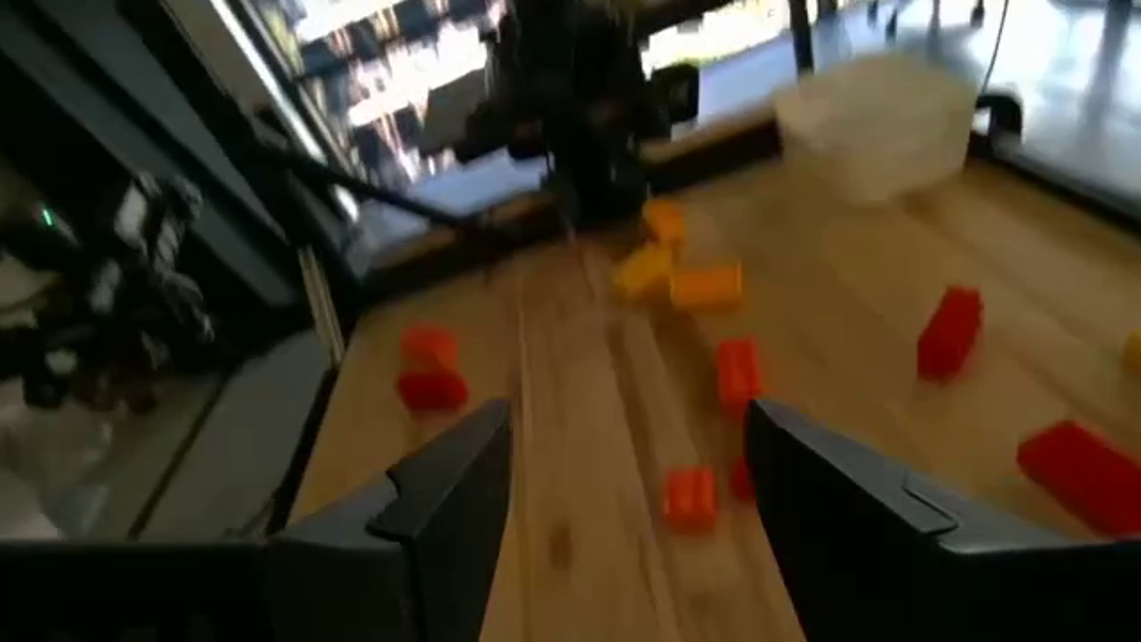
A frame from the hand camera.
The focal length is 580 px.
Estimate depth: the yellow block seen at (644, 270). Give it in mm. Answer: approximately 591 millimetres
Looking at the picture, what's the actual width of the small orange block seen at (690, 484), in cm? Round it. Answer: approximately 3 centimetres
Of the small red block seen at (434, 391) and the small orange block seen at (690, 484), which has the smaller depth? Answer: the small orange block
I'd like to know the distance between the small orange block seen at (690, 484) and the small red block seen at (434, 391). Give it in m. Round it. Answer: approximately 0.27 metres
